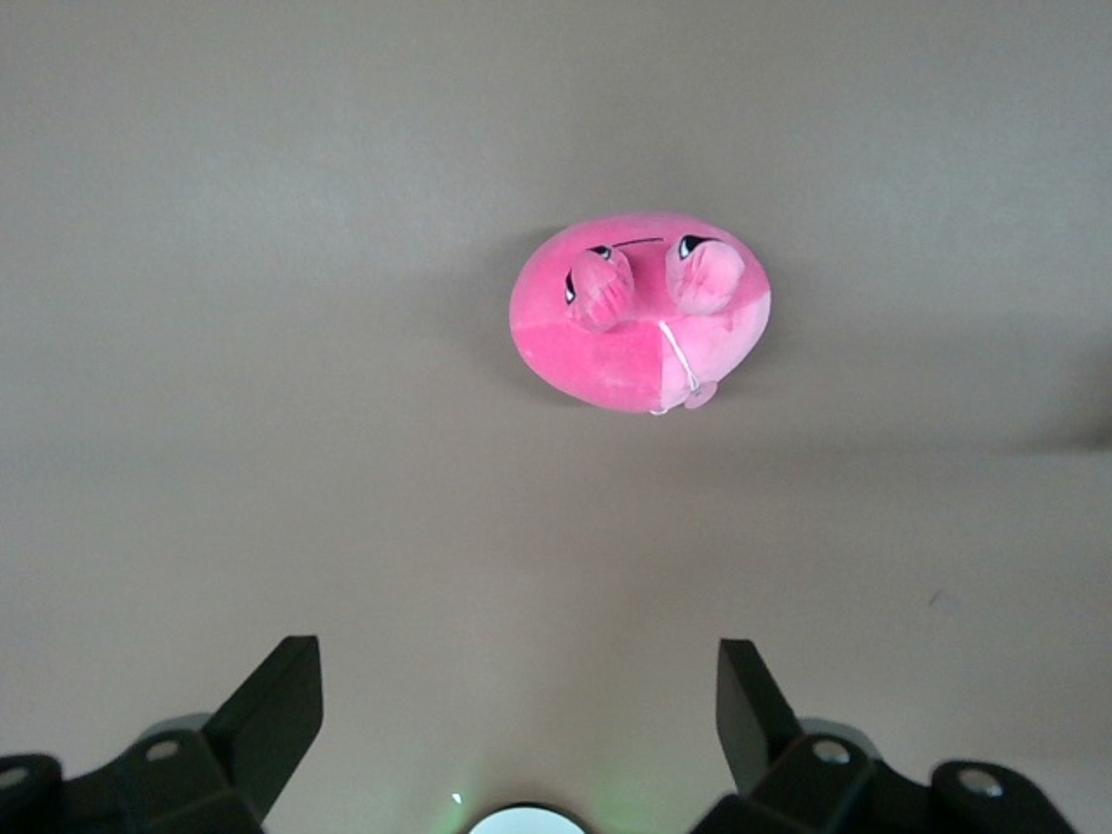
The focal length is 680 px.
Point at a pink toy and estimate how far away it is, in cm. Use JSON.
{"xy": [635, 308], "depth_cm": 43.2}
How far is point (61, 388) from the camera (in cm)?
61.4
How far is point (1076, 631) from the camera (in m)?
0.636
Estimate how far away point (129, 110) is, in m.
0.555
